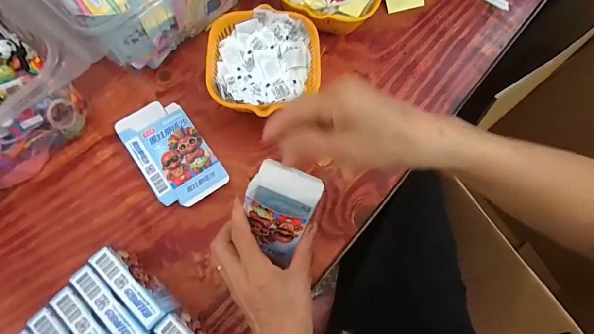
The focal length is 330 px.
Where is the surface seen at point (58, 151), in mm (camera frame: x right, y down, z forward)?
(-308, -20, 412)

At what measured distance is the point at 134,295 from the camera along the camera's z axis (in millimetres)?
312

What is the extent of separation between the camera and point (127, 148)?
408 mm

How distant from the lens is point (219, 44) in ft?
1.371

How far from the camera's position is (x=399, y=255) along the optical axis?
0.534 m

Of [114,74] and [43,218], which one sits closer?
[43,218]

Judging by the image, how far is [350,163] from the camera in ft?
0.957

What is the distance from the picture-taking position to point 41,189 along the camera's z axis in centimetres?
40.0

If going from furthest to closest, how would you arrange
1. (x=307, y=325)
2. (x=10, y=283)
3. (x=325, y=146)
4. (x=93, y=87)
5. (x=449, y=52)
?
1. (x=449, y=52)
2. (x=93, y=87)
3. (x=10, y=283)
4. (x=307, y=325)
5. (x=325, y=146)

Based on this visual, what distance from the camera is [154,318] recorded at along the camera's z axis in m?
0.308

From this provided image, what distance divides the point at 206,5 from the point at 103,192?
0.909 ft

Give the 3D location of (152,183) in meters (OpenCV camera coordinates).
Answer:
(-0.178, 0.021, 0.399)

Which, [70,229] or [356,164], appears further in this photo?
[70,229]

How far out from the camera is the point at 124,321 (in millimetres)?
306

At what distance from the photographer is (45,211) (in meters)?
0.395

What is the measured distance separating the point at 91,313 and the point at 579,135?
3.487 ft

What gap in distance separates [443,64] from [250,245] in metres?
0.380

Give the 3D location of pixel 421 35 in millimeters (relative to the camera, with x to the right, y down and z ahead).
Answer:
(184, -195, 493)

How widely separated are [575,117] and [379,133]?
0.841 meters

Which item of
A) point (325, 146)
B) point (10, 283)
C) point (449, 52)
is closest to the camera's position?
point (325, 146)

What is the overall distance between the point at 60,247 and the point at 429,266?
0.510 meters

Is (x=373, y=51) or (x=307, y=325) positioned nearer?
(x=307, y=325)

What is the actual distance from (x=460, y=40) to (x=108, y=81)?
20.36 inches
